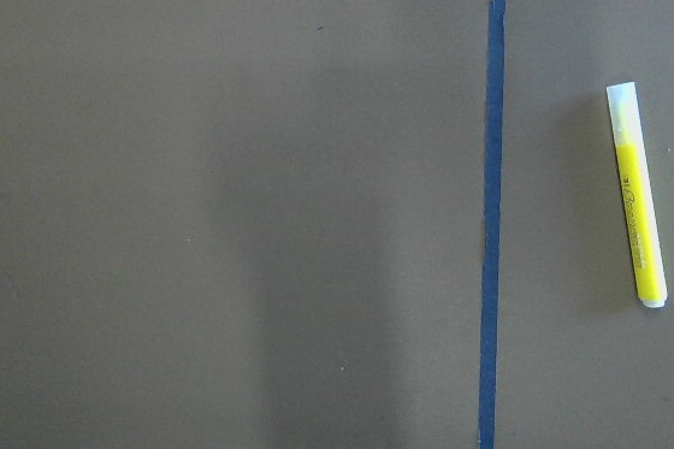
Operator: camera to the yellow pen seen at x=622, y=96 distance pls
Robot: 0.326 metres
